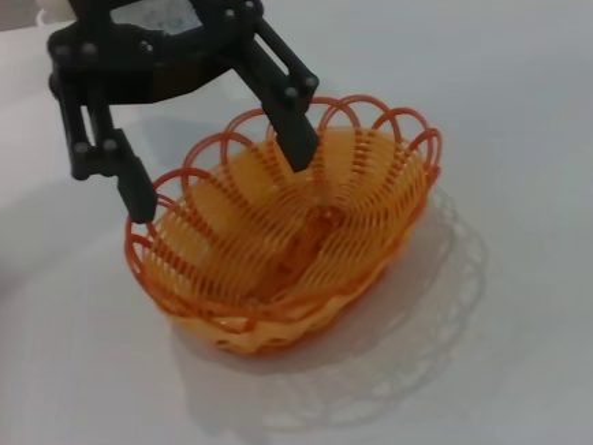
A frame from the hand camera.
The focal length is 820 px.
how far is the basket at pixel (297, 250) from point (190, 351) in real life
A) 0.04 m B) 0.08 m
B
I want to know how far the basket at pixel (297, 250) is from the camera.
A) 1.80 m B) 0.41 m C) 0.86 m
B
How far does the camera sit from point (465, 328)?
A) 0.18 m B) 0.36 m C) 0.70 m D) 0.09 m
B
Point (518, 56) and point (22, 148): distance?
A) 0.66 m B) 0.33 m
B
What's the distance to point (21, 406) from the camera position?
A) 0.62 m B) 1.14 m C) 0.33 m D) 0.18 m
C
